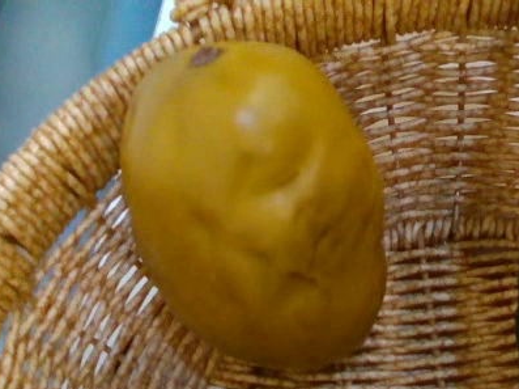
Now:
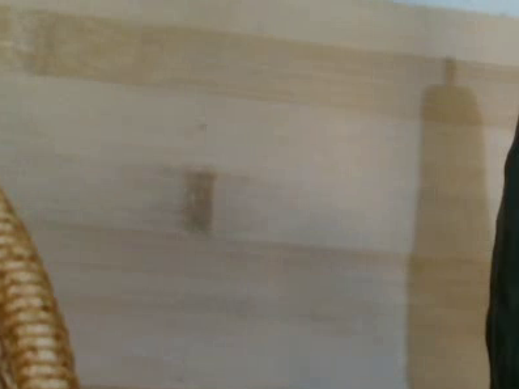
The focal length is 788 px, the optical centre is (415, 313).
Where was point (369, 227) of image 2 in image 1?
out of view
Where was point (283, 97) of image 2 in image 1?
out of view
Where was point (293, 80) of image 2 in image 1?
out of view
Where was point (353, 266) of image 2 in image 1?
out of view
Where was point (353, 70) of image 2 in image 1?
out of view
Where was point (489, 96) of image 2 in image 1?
out of view
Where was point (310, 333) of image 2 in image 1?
out of view
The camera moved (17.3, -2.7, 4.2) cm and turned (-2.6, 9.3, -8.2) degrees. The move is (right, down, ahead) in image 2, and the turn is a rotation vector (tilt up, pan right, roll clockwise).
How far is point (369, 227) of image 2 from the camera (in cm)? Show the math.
Match in image 1: out of view, so can't triangulate
Estimated depth ≈ 24.7 cm
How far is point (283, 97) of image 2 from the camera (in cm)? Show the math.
Match in image 1: out of view, so can't triangulate
Estimated depth ≈ 25.7 cm
